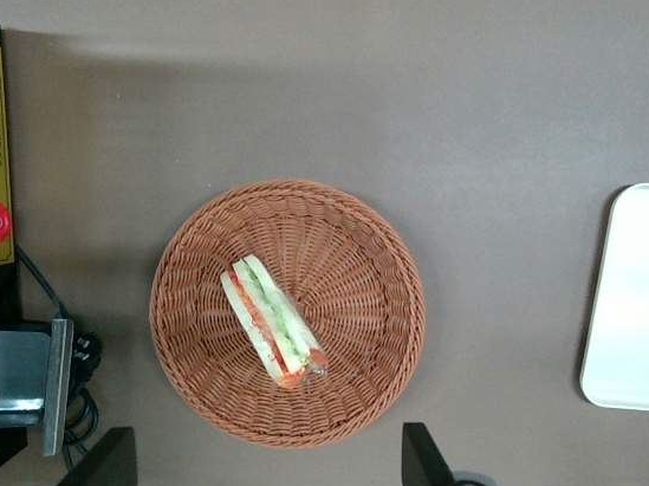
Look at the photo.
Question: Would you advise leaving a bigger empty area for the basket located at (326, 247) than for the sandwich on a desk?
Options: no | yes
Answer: yes

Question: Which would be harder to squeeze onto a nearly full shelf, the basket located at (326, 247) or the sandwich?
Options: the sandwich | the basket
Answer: the basket

